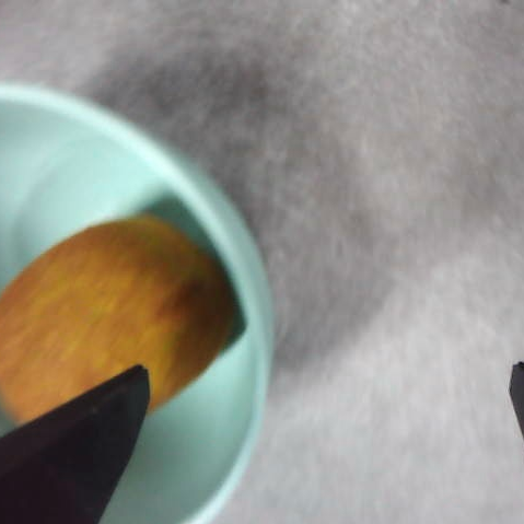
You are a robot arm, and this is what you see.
Should the jaws be shifted right to match up with the golden oval fruit? Write 1 for yes and 0 for no. -> 0
Does the TCP fall short of the golden oval fruit after 2 cm along its heading? Write 1 for yes and 0 for no. -> 0
Robot, how far up or down in your own frame do you need to shift to line up with the golden oval fruit? Reply in plain English. -> Jog 1.4 cm up.
